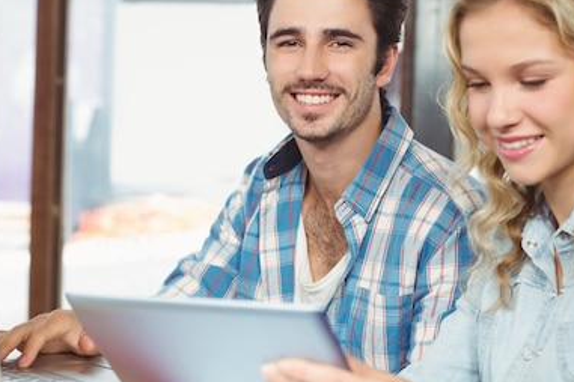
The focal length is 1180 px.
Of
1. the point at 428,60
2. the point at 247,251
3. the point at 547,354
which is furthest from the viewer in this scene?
the point at 428,60

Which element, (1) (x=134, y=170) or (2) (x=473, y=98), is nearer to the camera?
(2) (x=473, y=98)

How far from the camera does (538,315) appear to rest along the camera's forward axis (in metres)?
1.36

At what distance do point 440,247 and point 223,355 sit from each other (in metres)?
0.80

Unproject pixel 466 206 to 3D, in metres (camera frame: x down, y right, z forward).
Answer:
(0.02, 0.27, 1.82)

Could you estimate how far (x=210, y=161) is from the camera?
12.6ft

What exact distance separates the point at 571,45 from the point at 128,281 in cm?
290

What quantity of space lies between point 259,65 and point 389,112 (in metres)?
1.73

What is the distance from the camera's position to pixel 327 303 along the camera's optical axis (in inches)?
74.8

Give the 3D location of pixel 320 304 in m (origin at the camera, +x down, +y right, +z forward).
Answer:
(0.18, 0.05, 1.91)

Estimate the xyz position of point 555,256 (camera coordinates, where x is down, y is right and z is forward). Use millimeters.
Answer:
(76, 313, 1381)

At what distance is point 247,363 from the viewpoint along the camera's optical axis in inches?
41.2

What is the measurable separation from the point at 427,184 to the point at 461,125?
40cm

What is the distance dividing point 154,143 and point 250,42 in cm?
46

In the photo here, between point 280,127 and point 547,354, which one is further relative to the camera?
point 280,127

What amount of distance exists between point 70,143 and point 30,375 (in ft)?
7.93

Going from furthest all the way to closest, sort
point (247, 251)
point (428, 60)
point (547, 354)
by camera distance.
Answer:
1. point (428, 60)
2. point (247, 251)
3. point (547, 354)

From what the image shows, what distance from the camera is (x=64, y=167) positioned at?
3.87m

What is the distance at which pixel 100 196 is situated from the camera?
3907 millimetres

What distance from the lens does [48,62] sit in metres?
3.83

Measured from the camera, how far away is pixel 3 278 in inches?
280

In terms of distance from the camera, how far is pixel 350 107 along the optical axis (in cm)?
208
